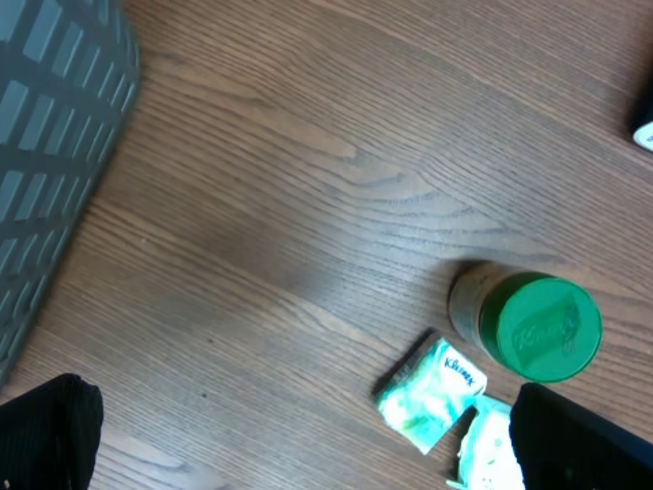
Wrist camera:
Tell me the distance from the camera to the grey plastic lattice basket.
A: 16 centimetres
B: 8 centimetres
A
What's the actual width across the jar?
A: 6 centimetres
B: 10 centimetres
A
